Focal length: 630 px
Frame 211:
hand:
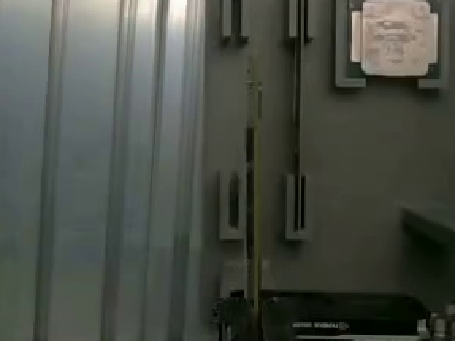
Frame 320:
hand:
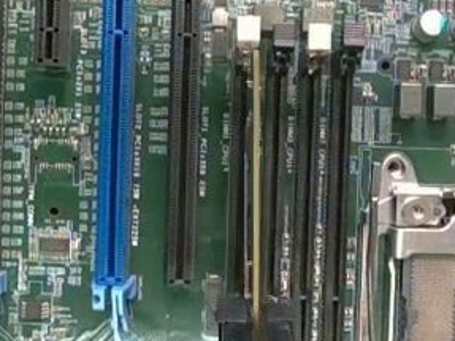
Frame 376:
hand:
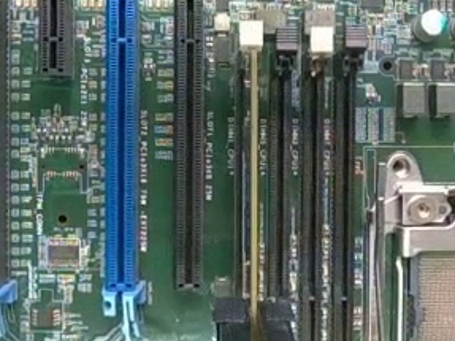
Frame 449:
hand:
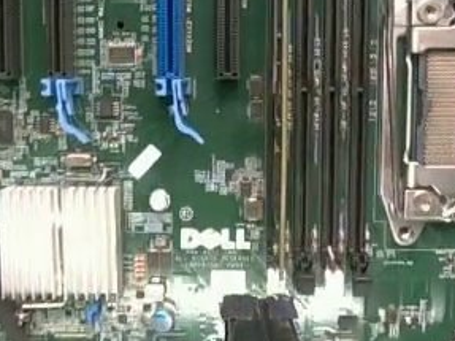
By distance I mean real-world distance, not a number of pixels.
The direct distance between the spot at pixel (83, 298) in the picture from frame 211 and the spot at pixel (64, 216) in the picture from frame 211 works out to forty-nine millimetres.
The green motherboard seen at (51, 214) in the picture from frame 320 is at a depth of one hundred ninety-eight millimetres.
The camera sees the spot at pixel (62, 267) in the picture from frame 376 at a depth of two hundred millimetres.
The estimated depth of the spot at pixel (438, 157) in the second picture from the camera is two hundred millimetres.
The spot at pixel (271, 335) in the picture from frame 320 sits one hundred thirty-five millimetres from the camera.
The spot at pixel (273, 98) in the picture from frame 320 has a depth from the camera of one hundred ninety-four millimetres.
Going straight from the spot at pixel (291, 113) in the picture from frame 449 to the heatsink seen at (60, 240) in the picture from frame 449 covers ninety-eight millimetres.
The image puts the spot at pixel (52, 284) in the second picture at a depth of one hundred ninety-nine millimetres.
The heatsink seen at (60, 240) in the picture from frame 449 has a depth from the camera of two hundred thirty-four millimetres.
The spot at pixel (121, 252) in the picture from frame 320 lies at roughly one hundred eighty-nine millimetres from the camera.
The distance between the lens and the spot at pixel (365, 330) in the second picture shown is two hundred two millimetres.
